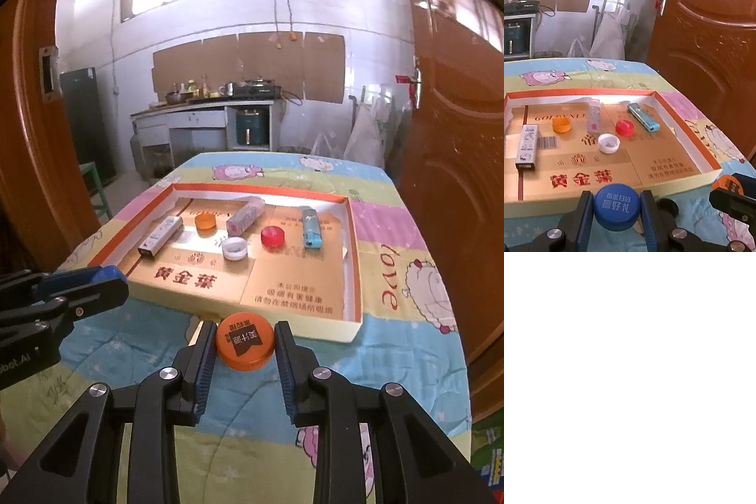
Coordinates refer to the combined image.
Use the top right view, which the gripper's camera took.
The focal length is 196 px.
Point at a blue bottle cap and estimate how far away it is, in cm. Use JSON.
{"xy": [616, 207], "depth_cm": 11.0}
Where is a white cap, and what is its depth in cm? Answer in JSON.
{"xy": [608, 143], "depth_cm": 28.2}
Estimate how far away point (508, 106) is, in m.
0.306
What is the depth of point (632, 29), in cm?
146.6
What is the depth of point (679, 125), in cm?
33.0
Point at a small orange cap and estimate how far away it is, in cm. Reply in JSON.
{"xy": [561, 124], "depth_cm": 28.3}
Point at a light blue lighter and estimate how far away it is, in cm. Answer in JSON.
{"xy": [643, 117], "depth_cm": 34.3}
